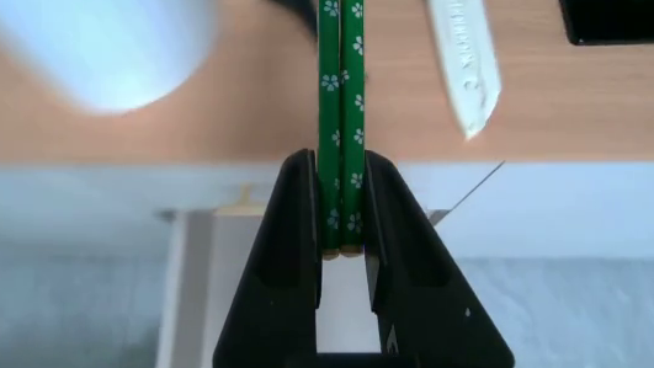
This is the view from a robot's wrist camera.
Find the distance between the chopsticks at (340, 64) and the camera. Give it in centimeters.
13.6
Give me the range from the camera to the point at (376, 145). Give it in centimeters.
31.7
Which has the larger distance to the camera, the point at (179, 335) or the point at (429, 89)?
point at (179, 335)
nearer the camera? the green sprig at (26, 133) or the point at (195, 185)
Not in this picture
